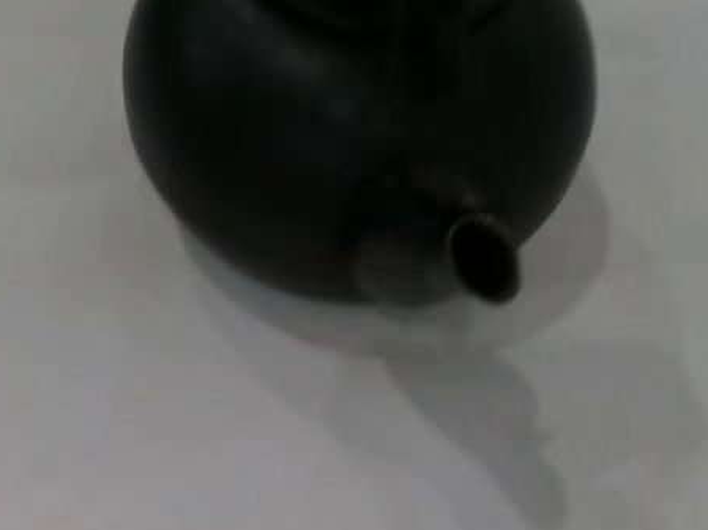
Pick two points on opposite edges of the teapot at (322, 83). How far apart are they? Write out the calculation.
Real size ≈ 12.2 cm
Endpoints: (125, 83), (593, 83)
Size in pixels = 593 − 125 = 468 px
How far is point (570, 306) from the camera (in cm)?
28.2
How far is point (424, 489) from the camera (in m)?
0.241
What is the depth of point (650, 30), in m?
0.372
